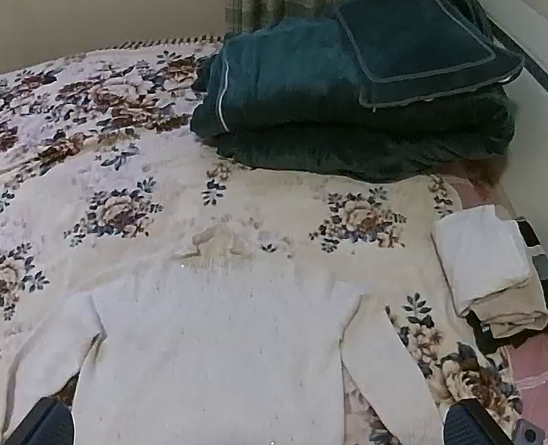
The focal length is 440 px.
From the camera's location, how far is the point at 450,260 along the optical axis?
34.18 inches

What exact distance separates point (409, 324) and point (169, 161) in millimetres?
697

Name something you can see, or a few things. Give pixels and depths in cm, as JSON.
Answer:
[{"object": "phone", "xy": [528, 433], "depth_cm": 66.5}]

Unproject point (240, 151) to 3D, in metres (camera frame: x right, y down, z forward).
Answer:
(-0.080, -0.177, 1.092)

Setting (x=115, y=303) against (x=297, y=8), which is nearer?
(x=115, y=303)

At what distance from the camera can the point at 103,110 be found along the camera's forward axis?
1.249 meters

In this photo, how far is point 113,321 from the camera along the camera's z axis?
804 mm

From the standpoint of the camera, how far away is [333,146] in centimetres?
103.3

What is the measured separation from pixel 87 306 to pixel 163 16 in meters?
1.326

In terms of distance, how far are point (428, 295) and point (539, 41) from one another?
0.728 m

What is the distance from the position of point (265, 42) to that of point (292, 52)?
99mm

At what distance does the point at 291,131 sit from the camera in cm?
105.3

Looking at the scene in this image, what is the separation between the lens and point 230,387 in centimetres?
71.7

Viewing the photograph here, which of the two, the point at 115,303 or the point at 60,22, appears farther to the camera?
the point at 60,22

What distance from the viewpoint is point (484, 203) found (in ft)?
3.519

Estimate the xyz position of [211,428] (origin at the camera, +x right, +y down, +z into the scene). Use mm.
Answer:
(-100, 330, 663)

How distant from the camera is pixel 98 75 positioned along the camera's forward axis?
4.545 feet

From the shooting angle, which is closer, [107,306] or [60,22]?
[107,306]
